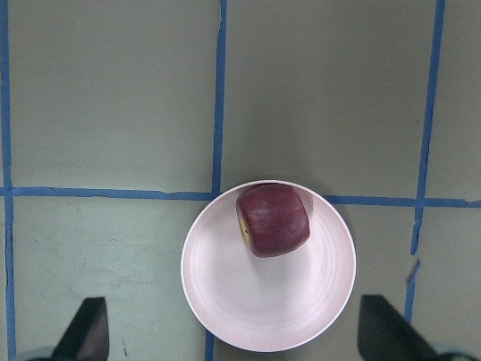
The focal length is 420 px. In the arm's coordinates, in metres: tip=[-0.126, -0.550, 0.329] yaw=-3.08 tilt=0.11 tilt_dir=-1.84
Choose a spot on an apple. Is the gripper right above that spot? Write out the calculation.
Apple: at (271, 211)
Spot straight below the gripper: (209, 211)
Error right in the picture: about 0.060 m
Error up in the picture: about 0.005 m
Picture right, in the arm's axes = (cos(yaw), sin(yaw)) = (cos(-3.08), sin(-3.08)) = (-0.998, -0.062)
Picture up, in the arm's axes = (-sin(yaw), cos(yaw)) = (0.062, -0.998)
Move = error right * picture right + error up * picture up = 0.060 * (-0.998, -0.062) + 0.005 * (0.062, -0.998) = (-0.060, -0.009) m
Goal = tip + move = (-0.126, -0.550) + (-0.060, -0.009) = (-0.186, -0.559) m
Length of the move = sqrt((-0.060)^2 + (-0.009)^2) = 0.061 m
Lined up (within 0.02 m)? 0.061 >= 0.02, so no
